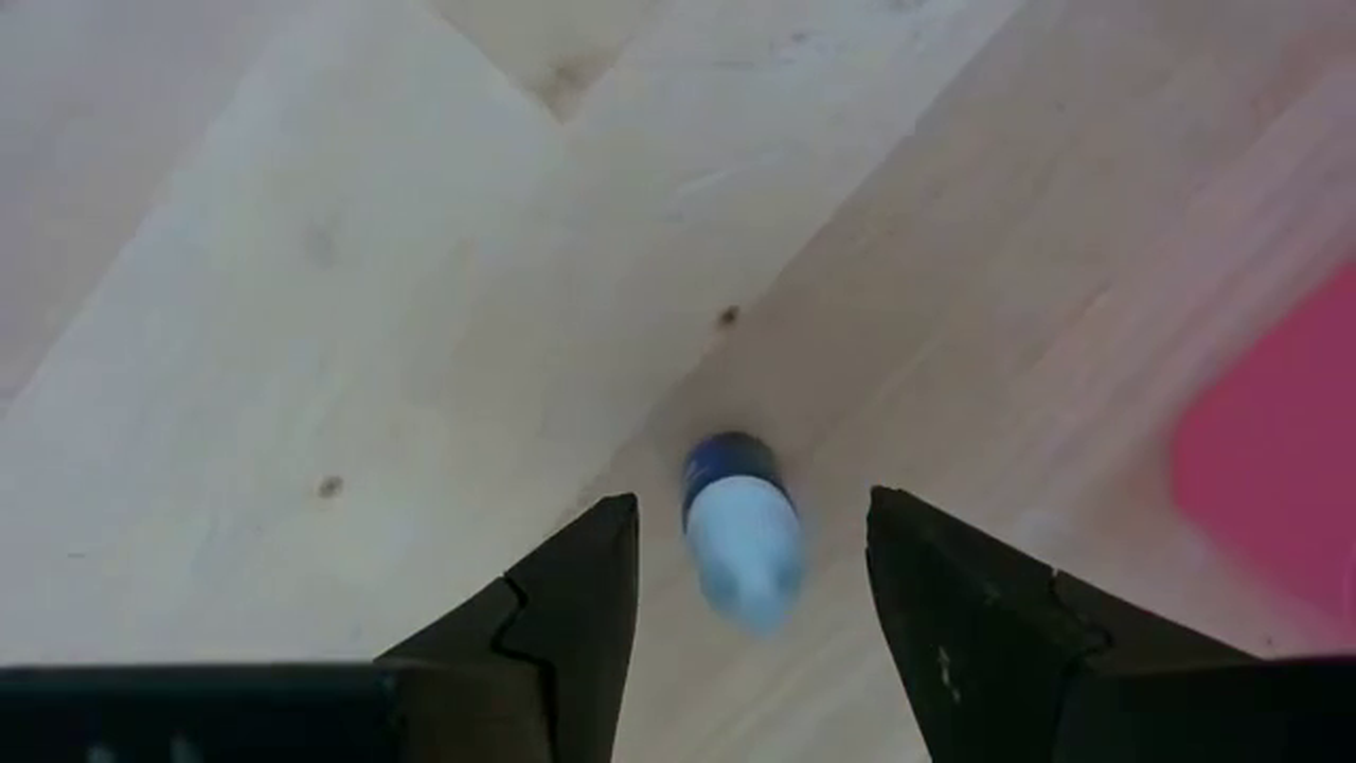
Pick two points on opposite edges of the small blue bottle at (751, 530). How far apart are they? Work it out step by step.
Real span ≈ 1.7 cm
Edges: (691, 549), (798, 516)
Span in the image = √((798 - 691)² + (549 - 516)²) = 112 px
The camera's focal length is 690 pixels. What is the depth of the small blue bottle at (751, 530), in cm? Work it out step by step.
Depth = focal length × real span / span in the image = 690 × 1.7 / 112 = 10.5 cm
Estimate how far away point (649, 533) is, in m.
0.133
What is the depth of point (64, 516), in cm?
13.2
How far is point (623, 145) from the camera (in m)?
0.118
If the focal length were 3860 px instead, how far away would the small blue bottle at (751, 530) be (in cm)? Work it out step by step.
Depth = focal length × real span / span in the image = 3860 × 1.7 / 112 = 58.6 cm
